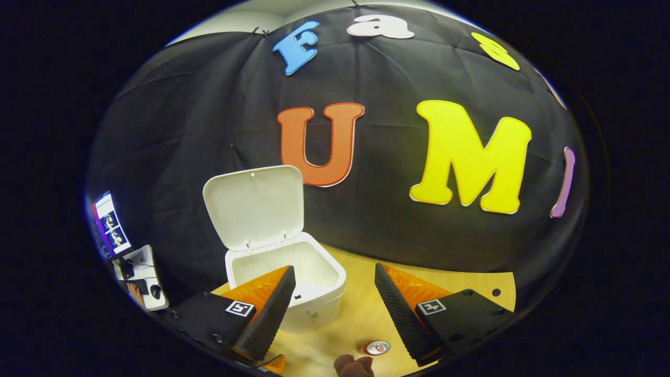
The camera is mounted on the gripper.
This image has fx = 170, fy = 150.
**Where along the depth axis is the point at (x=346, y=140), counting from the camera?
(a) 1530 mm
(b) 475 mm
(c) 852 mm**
(b) 475 mm

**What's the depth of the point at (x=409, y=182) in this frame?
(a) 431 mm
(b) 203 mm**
(a) 431 mm

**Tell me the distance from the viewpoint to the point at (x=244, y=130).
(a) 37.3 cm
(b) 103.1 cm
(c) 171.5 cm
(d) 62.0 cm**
(d) 62.0 cm

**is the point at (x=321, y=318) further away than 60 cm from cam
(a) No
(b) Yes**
(a) No

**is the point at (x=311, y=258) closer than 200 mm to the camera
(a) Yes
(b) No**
(b) No

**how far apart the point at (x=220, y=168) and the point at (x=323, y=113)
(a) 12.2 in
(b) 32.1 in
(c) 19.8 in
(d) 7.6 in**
(c) 19.8 in

